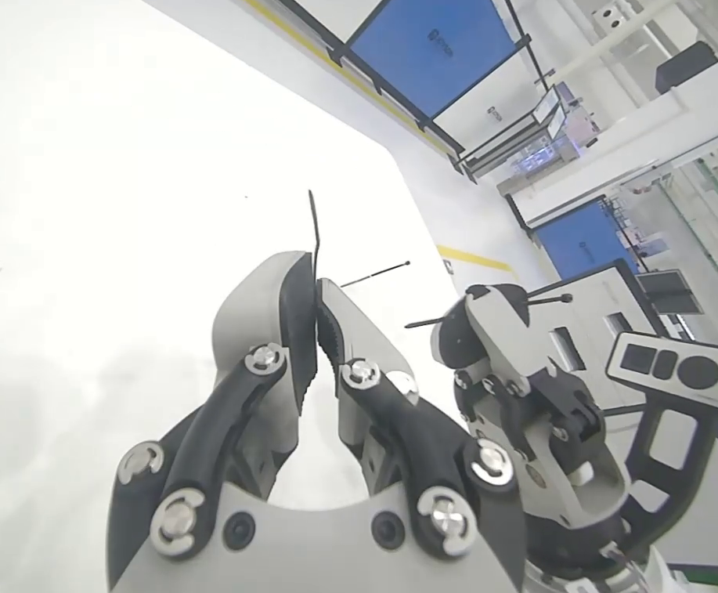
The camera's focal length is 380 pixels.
Operator: The spot at x=453, y=405 further away than the spot at x=568, y=90?
(A) No
(B) Yes
Robot: A
Operator: Which one is deeper in the image, the spot at x=460, y=245 or the spot at x=445, y=555?
(A) the spot at x=460, y=245
(B) the spot at x=445, y=555
Robot: A
Operator: How much distance separates the camera from the spot at x=376, y=301?
(A) 255 cm
(B) 44 cm
(C) 78 cm
(D) 141 cm
Robot: B
Operator: Range to the spot at x=30, y=133?
(A) 38 cm
(B) 75 cm
(C) 19 cm
(D) 10 cm
Robot: C
Operator: how about the spot at x=557, y=492, is it farther than 8.7 cm from the camera
(A) No
(B) Yes
Robot: B
